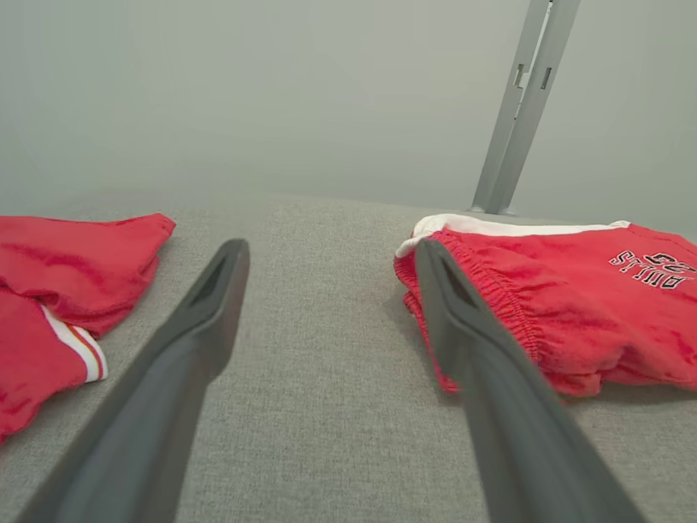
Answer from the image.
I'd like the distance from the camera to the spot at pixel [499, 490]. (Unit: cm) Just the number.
6.8

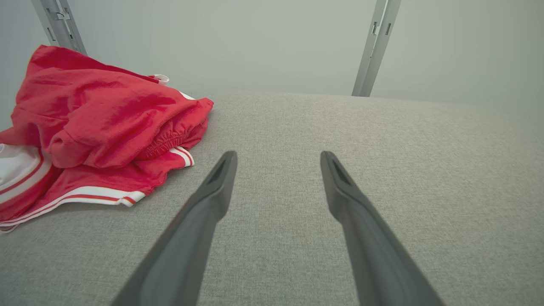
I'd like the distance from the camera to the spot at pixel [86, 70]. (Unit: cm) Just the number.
21.5

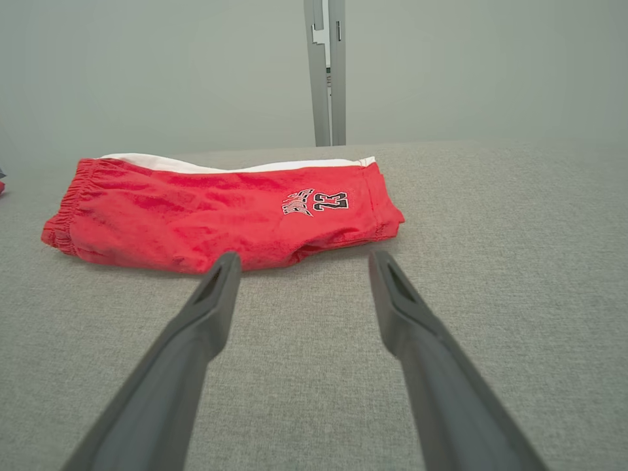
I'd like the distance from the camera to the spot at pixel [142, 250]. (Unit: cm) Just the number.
25.3

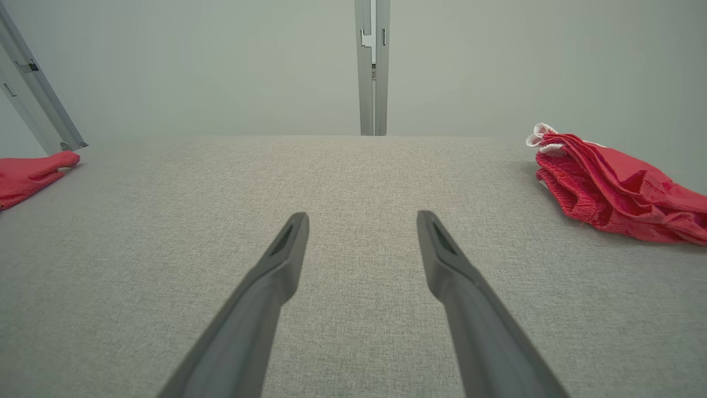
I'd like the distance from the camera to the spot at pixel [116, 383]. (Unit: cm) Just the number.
18.0

